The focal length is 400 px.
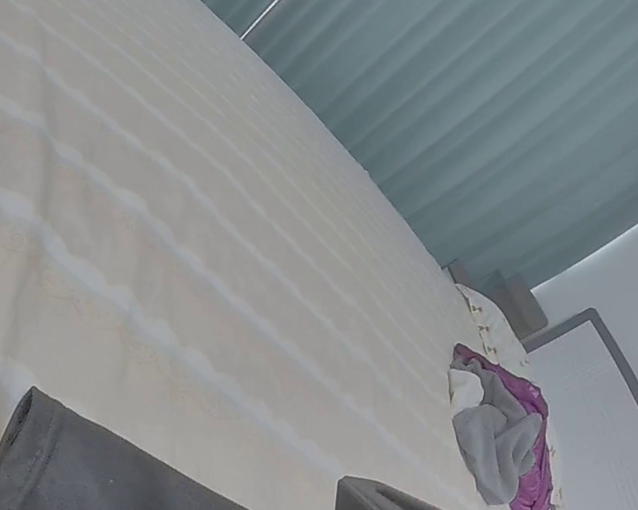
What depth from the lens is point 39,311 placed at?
150mm

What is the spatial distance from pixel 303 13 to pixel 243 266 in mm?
1341

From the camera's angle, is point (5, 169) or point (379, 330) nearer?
point (5, 169)

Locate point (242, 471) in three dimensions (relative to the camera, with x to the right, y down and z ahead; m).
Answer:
(-0.036, 0.122, 0.208)

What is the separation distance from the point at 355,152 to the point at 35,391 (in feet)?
5.32

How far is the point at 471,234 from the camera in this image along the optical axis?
1.90m

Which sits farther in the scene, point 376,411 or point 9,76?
point 376,411

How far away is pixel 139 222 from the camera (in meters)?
0.25

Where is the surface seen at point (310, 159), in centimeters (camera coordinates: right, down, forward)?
(-1.0, -17.8, 77.5)

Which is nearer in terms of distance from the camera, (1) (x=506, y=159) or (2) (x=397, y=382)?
(2) (x=397, y=382)

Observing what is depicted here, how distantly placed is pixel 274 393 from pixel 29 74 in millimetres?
302

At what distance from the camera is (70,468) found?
0.372 feet

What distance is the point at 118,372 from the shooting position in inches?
6.76

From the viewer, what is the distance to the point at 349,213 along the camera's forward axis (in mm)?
775

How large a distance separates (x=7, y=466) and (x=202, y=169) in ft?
1.04

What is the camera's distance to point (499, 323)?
147.7 centimetres

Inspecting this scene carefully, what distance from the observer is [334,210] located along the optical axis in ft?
2.25

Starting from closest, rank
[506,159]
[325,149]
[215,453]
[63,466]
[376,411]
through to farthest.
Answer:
1. [63,466]
2. [215,453]
3. [376,411]
4. [325,149]
5. [506,159]

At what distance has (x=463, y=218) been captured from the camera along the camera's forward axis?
6.051 ft

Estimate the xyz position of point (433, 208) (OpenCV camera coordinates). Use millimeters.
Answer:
(497, -198, 1813)

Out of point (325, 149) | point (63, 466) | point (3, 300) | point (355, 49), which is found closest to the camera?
point (63, 466)

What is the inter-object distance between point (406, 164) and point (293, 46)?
62.8 cm

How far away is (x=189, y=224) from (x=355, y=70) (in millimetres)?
1377
